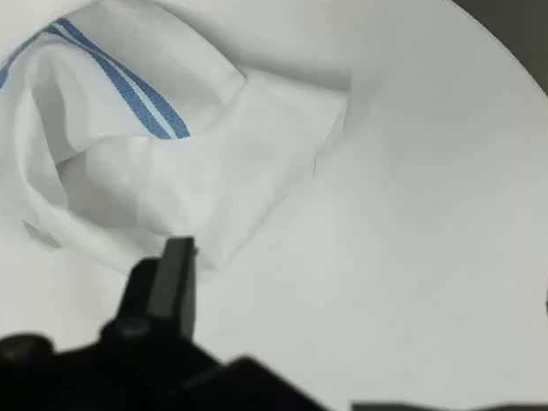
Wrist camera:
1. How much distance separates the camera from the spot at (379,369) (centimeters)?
Somewhere near 62.1 cm.
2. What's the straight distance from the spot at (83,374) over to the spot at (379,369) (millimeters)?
About 543 mm apart.
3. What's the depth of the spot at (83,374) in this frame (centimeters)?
Somewhere near 10.9 cm.
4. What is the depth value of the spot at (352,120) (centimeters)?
It's roughly 53.7 cm from the lens.
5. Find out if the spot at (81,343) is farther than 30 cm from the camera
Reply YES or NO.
YES
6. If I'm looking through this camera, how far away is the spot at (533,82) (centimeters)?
Approximately 53.8 cm.
